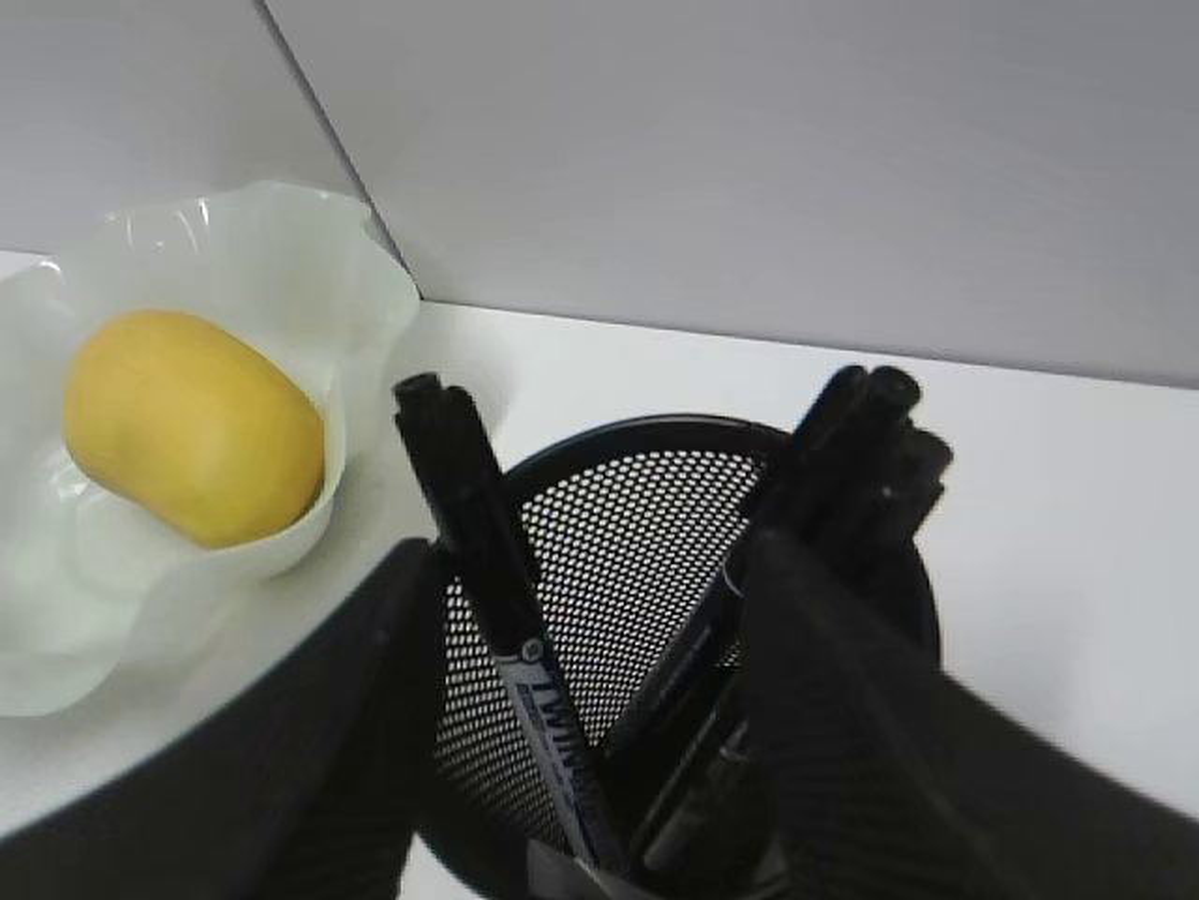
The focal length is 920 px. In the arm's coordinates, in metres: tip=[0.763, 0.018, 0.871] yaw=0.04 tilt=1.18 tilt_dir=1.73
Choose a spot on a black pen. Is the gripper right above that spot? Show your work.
Black pen: at (491, 565)
Going straight down, the gripper lands at: (657, 722)
Error right in the image ≈ -0.011 m
Error up in the image ≈ 0.002 m
Image right, in the arm's axes = (cos(yaw), sin(yaw)) = (cos(0.04), sin(0.04)) = (0.999, 0.040)
Image up, in the arm's axes = (-sin(yaw), cos(yaw)) = (-0.040, 0.999)
Move = error right * image right + error up * image up = -0.011 * (0.999, 0.040) + 0.002 * (-0.040, 0.999) = (-0.011, 0.002) m
Goal = tip + move = (0.763, 0.018) + (-0.011, 0.002) = (0.752, 0.020) m
Distance to move = sqrt((-0.011)^2 + 0.002^2) = 0.011 m
Lined up (within 0.02 m)? 0.011 < 0.02, so yes
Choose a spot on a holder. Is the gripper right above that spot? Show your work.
Holder: at (637, 509)
Going straight down, the gripper lands at: (657, 722)
Error right in the image ≈ 0.000 m
Error up in the image ≈ 0.036 m
Image right, in the arm's axes = (cos(yaw), sin(yaw)) = (cos(0.04), sin(0.04)) = (0.999, 0.040)
Image up, in the arm's axes = (-sin(yaw), cos(yaw)) = (-0.040, 0.999)
Move = error right * image right + error up * image up = 0.000 * (0.999, 0.040) + 0.036 * (-0.040, 0.999) = (-0.001, 0.036) m
Goal = tip + move = (0.763, 0.018) + (-0.001, 0.036) = (0.762, 0.054) m
Distance to move = sqrt((-0.001)^2 + 0.036^2) = 0.036 m
Lined up (within 0.02 m)? 0.036 >= 0.02, so no
